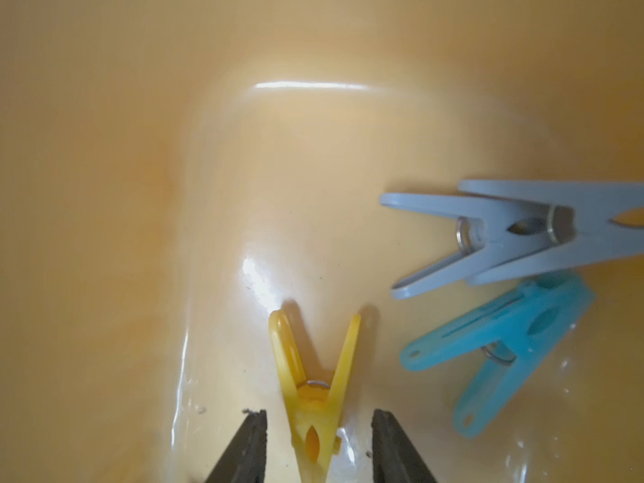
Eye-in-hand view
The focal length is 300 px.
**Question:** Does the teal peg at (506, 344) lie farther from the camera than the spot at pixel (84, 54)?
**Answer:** yes

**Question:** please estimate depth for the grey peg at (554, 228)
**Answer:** 8.4 centimeters

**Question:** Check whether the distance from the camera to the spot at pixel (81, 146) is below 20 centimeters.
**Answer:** yes

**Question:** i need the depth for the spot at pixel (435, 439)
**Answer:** 10.3 centimeters

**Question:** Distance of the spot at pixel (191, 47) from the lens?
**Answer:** 8.4 centimeters

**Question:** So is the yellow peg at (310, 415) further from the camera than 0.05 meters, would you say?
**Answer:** yes

